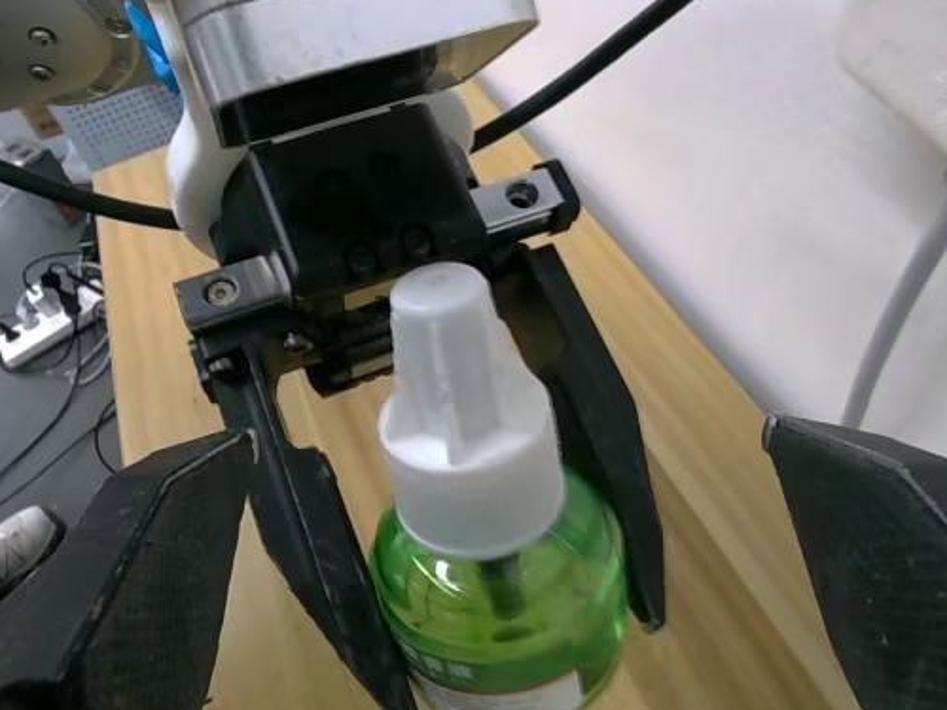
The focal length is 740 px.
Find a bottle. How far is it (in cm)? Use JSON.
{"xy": [499, 548], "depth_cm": 10.6}
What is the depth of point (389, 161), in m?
0.129
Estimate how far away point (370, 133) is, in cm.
12.7
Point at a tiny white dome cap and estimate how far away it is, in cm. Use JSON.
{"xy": [464, 421], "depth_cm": 9.9}
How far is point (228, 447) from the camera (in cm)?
9.3
